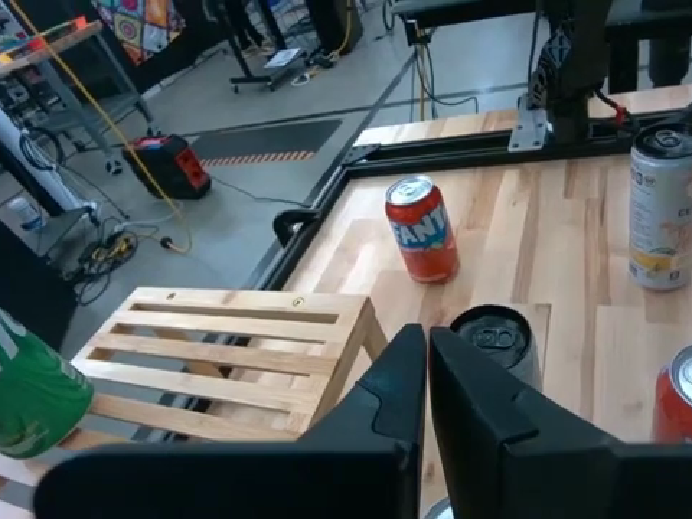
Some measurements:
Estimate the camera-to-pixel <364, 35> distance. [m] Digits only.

4.6

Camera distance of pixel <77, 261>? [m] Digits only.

3.0

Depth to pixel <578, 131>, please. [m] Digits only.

0.6

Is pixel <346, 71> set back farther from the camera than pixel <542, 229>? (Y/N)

Y

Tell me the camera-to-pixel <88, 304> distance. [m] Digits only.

2.6

